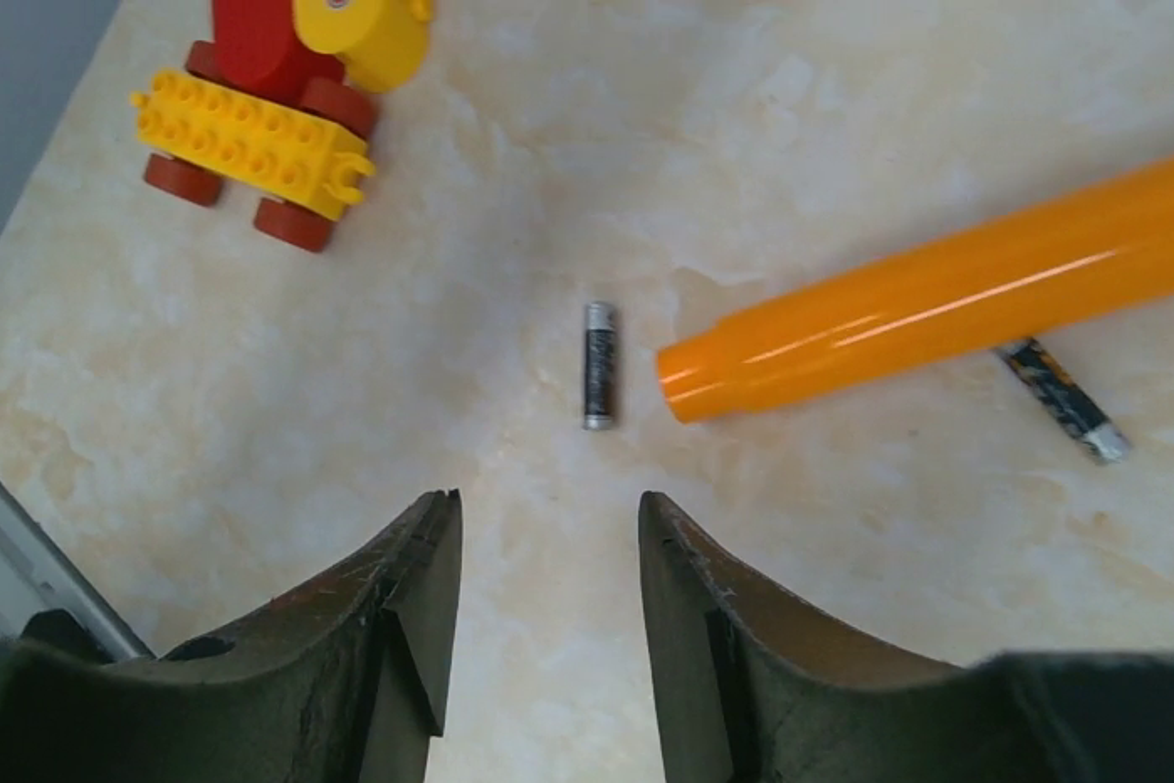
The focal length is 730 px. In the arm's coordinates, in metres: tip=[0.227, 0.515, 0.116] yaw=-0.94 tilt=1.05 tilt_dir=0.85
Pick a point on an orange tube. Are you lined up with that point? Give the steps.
Orange tube: at (1164, 231)
Spot straight below the gripper: (650, 509)
Offset right in the image ≈ 0.134 m
Offset up in the image ≈ 0.066 m
Image right, in the arm's axes = (cos(yaw), sin(yaw)) = (cos(-0.94), sin(-0.94)) = (0.590, -0.808)
Image up, in the arm's axes = (-sin(yaw), cos(yaw)) = (0.808, 0.590)
Move = offset right × image right + offset up × image up = 0.134 × (0.590, -0.808) + 0.066 × (0.808, 0.590) = (0.132, -0.069) m
Target = tip + move = (0.227, 0.515) + (0.132, -0.069) = (0.359, 0.446) m
Length of the move = √(0.132² + (-0.069)²) = 0.149 m
Lined up (within 0.02 m)? 0.149 ≥ 0.02, so no
